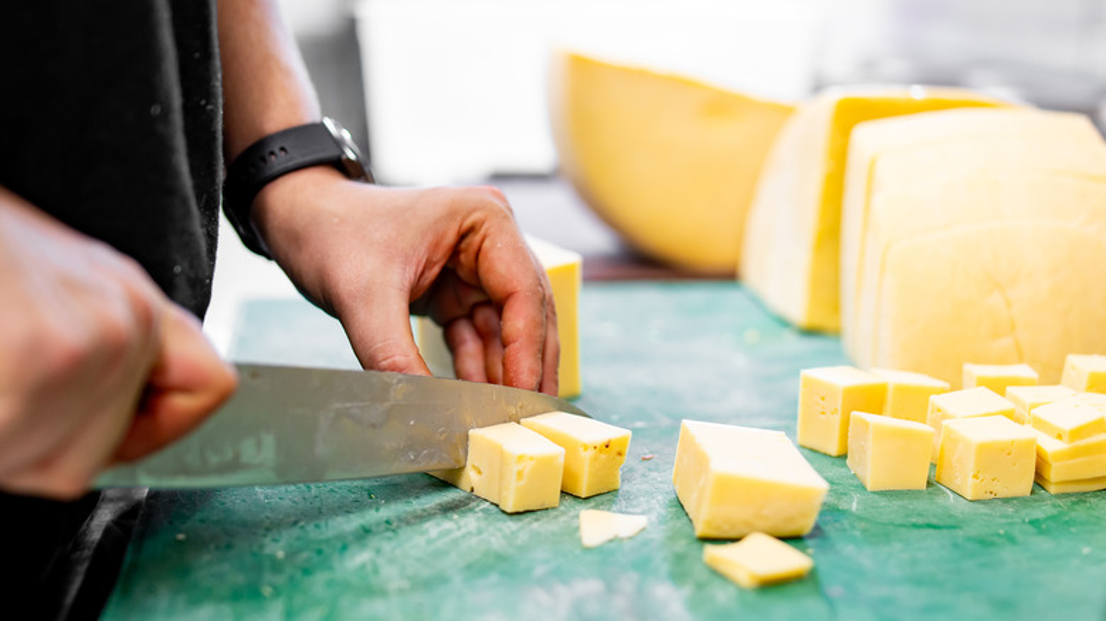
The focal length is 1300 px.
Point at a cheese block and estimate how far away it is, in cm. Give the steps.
Position in the image: (814, 197)
Opposite edges: (763, 299), (874, 90)
Apparent size = √((874 - 763)² + (299 - 90)²) = 237 px
Real size ≈ 14.0 cm
Depth = focal length · real size / apparent size = 1300 · 14.0 / 237 = 76.8 cm
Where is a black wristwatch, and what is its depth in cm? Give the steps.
Position in the image: (284, 163)
Opposite edges: (223, 207), (348, 132)
Apparent size = √((348 - 223)² + (207 - 132)²) = 146 px
Real size ≈ 6.4 cm
Depth = focal length · real size / apparent size = 1300 · 6.4 / 146 = 57.0 cm
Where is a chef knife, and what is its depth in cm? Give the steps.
Position in the image: (333, 428)
Opposite edges: (99, 475), (576, 407)
Apparent size = √((576 - 99)² + (475 - 407)²) = 482 px
Real size ≈ 17.8 cm
Depth = focal length · real size / apparent size = 1300 · 17.8 / 482 = 48.0 cm
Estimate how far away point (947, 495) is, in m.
0.518
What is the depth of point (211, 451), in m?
0.459
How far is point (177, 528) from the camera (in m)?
0.479
